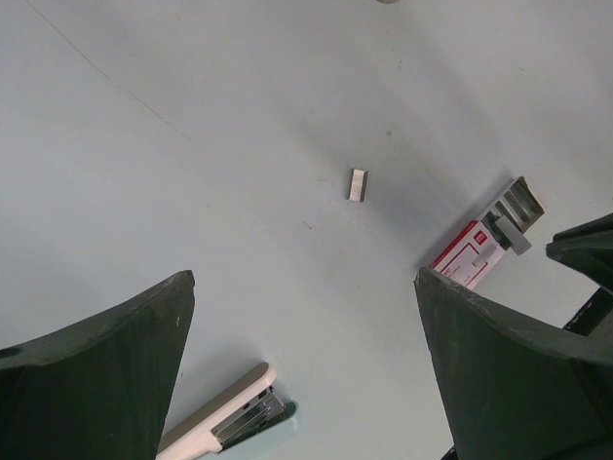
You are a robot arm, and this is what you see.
> How far is pixel 174,167 from me, looking through this camera? I need it in mm.
approximately 296 millimetres
> Let me know the depth of pixel 399,261. I need it in mm.
approximately 327 millimetres
> Can you measure pixel 551,104 to the staples located at 358,184? I need it in mm.
approximately 204 millimetres
